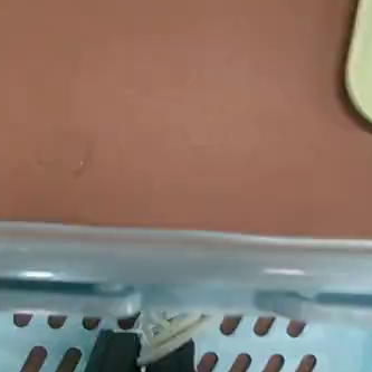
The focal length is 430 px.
does point (370, 278) sit further than 4 cm away from the lens
[A] No
[B] Yes
B
does point (246, 166) sit further than 10 cm away from the lens
[A] No
[B] Yes
B
does point (160, 68) sit further than 57 cm away from the lens
[A] No
[B] Yes
A
does point (218, 349) sit further than 38 cm away from the lens
[A] No
[B] Yes
A
